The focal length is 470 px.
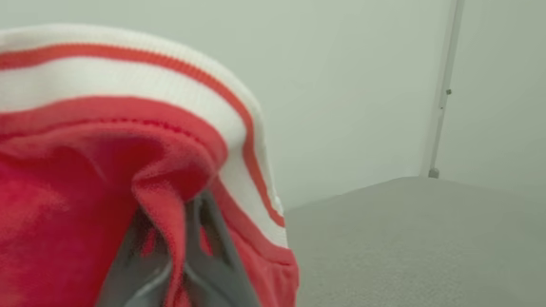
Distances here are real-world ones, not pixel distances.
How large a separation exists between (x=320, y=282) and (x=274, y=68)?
0.69m

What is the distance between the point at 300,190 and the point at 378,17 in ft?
1.91

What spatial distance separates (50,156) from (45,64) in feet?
0.06

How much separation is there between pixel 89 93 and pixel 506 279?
795 millimetres

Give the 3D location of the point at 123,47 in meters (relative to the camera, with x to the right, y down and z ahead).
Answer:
(-0.027, -0.019, 0.081)

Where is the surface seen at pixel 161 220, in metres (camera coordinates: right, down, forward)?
(-0.020, 0.012, 0.080)

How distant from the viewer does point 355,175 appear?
1.67 metres

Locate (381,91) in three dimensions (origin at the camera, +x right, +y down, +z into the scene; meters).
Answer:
(0.358, -0.209, 1.715)

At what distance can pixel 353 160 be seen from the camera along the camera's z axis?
5.403 feet

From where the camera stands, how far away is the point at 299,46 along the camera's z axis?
4.216ft

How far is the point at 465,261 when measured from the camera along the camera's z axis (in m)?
0.80

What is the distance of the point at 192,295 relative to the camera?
7.7 centimetres

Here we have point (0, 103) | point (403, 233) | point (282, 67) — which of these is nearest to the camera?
point (0, 103)

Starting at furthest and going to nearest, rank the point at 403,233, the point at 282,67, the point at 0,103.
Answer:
the point at 282,67 → the point at 403,233 → the point at 0,103

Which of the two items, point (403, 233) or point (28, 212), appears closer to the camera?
point (28, 212)

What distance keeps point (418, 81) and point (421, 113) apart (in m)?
0.12

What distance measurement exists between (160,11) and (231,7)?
7.74 inches

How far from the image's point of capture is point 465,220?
3.257 ft

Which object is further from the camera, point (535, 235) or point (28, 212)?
point (535, 235)

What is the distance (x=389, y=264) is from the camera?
0.74 meters

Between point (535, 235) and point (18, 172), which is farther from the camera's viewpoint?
point (535, 235)

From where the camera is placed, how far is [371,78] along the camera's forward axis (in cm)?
164.4

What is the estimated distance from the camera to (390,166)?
1.85 m
